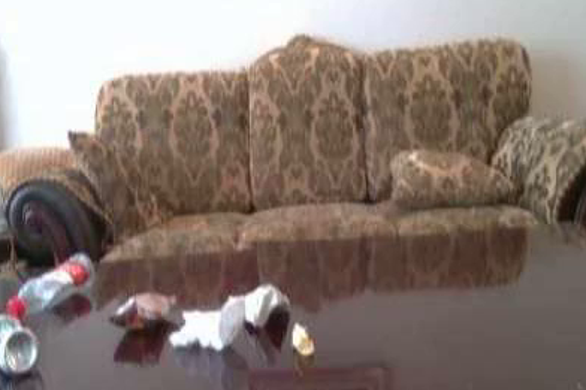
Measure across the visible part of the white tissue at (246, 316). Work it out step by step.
True size ≈ 20.6 cm
Opposite edges: (170, 342), (288, 302)
Size in the image = √((288 - 170)² + (342 - 302)²) = 125 px
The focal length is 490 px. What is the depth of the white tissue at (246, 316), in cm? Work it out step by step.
Depth = focal length · true size / size in the image = 490 · 20.6 / 125 = 80.8 cm
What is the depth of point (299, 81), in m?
2.239
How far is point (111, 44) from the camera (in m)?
2.539
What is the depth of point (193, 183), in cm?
225.5
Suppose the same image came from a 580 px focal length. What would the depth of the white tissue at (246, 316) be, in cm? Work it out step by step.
Depth = focal length · true size / size in the image = 580 · 20.6 / 125 = 95.6 cm
